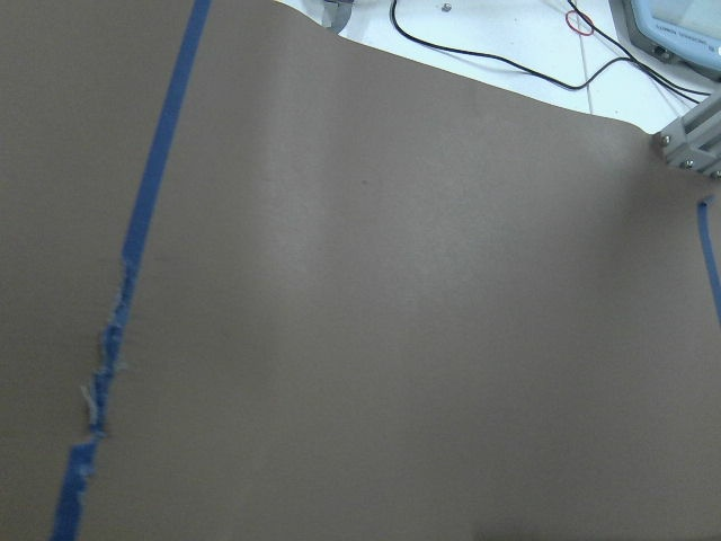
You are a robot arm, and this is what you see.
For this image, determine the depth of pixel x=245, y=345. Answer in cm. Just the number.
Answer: 26.3
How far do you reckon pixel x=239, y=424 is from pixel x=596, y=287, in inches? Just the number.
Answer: 9.7
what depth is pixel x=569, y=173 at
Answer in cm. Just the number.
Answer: 38.5
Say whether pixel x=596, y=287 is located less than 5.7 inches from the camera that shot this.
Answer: no
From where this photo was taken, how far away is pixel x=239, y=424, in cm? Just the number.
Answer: 24.8
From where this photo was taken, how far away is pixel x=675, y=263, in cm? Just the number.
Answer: 38.3
